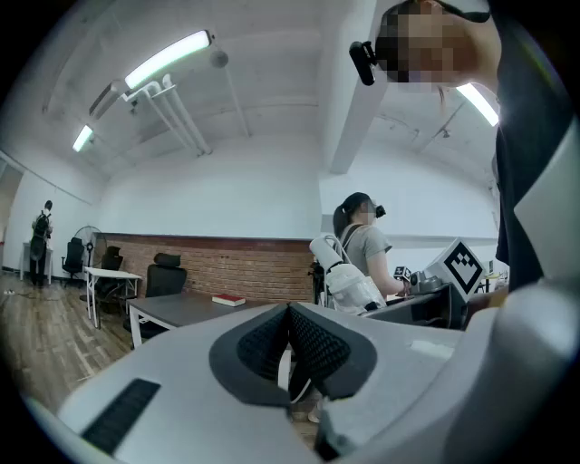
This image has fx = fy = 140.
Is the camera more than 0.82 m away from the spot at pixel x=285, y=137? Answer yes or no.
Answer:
Yes
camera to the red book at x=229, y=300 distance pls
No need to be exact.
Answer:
Its depth is about 1.1 m.
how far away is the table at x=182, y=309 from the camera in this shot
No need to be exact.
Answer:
About 0.8 m.
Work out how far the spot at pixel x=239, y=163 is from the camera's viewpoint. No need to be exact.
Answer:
The spot at pixel x=239, y=163 sits about 1.8 m away.
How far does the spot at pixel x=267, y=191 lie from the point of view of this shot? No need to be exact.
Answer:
About 1.7 m.
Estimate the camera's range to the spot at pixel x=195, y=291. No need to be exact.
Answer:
Roughly 1.5 m from the viewpoint.
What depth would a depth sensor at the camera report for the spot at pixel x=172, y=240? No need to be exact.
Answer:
About 1.7 m from the camera.
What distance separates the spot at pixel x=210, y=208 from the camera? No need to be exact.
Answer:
I'd estimate 1.7 m.
